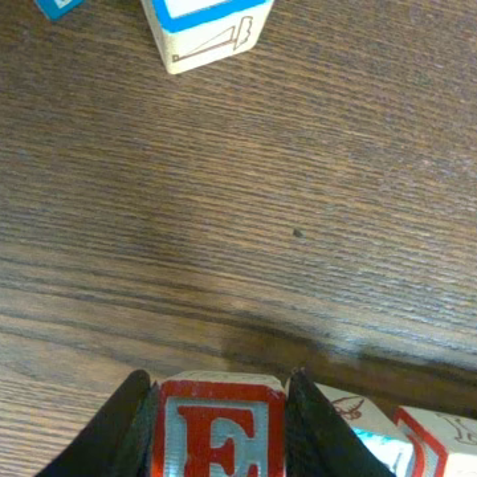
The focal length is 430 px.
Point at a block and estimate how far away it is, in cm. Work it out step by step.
Position in the image: (219, 415)
Edges: (157, 424), (282, 424)
Size in pixels = 282 - 157 = 125 px
True size ≈ 2.4 cm
Distance from the camera = focal length * true size / size in pixels = 430 * 2.4 / 125 = 8.3 cm
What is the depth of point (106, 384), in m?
0.139
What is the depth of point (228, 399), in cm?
8.1
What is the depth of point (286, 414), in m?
0.083
